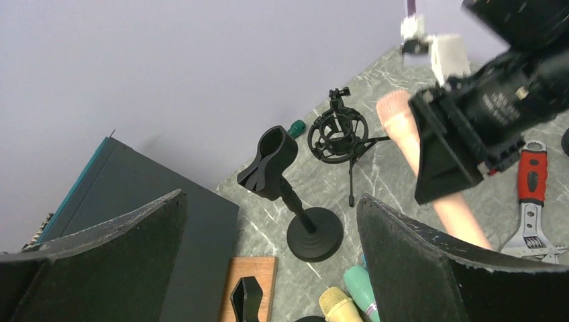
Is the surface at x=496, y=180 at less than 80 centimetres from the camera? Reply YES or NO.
YES
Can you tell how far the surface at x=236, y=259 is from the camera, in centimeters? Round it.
About 57 centimetres.
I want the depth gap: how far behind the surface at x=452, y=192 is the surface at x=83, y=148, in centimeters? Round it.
Roughly 28 centimetres.
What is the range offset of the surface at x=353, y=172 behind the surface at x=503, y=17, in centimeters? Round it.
42 centimetres more distance.
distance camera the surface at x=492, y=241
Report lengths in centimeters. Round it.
It's roughly 44 centimetres from the lens.
